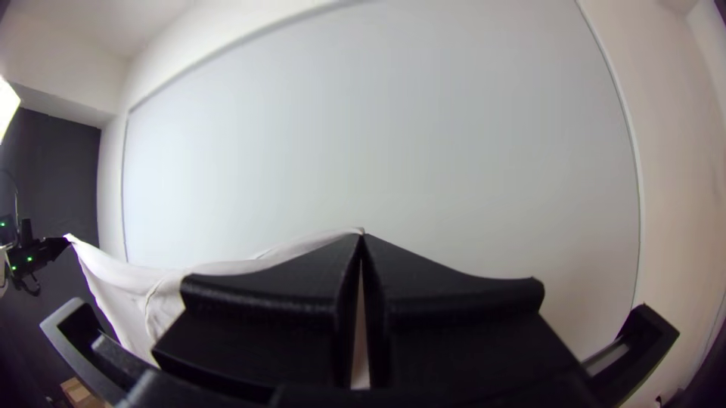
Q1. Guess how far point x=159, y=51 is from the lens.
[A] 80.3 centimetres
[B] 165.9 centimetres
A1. A

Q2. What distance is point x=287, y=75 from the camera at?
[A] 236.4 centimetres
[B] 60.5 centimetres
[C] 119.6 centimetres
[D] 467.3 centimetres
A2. B

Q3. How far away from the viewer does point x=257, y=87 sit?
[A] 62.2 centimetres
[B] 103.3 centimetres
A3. A

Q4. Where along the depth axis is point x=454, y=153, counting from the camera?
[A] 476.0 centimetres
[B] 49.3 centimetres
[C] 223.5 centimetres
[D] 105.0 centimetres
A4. B

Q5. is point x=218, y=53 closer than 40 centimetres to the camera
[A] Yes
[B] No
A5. B

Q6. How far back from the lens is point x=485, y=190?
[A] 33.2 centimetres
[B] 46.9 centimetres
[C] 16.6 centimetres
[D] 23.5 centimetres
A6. B

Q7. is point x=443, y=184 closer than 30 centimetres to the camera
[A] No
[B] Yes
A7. A

